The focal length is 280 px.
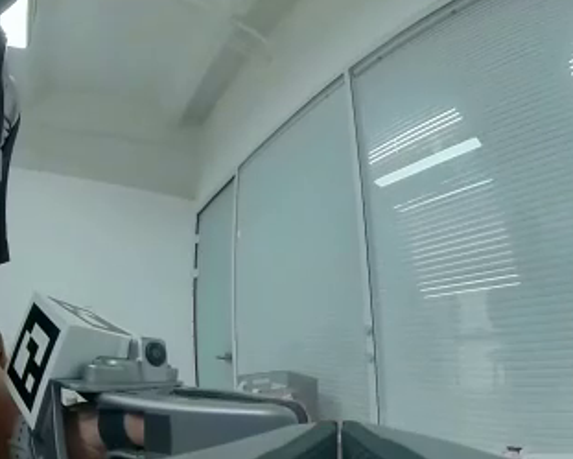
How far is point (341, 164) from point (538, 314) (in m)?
0.928

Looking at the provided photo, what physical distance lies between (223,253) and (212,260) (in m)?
0.226

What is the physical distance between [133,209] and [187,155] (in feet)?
2.732

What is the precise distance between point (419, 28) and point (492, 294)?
1107 mm

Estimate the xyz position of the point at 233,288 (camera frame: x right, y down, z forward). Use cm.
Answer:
(-35.7, 37.9, 181.2)

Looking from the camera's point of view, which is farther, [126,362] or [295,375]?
[295,375]

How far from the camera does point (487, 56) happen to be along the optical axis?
2.429 feet

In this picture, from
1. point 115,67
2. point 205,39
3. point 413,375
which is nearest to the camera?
point 413,375

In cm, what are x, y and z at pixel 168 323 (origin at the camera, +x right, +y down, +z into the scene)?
(-109.0, 81.3, 239.2)

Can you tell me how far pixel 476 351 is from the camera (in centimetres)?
59.9

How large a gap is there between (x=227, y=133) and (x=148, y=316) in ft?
5.687

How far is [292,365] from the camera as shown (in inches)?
47.44

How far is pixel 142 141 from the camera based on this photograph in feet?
9.407

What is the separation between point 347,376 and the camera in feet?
3.046

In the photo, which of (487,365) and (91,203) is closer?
(487,365)

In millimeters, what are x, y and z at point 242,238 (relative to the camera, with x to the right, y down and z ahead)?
(-290, 57, 1845)

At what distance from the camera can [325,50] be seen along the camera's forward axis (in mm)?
1505

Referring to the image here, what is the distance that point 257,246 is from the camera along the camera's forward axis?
165.9 centimetres

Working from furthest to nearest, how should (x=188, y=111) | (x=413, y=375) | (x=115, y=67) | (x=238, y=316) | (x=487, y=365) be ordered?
1. (x=188, y=111)
2. (x=115, y=67)
3. (x=238, y=316)
4. (x=413, y=375)
5. (x=487, y=365)

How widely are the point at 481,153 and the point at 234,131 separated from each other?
6.514 feet

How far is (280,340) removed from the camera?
1308mm

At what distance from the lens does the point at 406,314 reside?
806 mm

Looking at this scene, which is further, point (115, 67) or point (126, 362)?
point (115, 67)
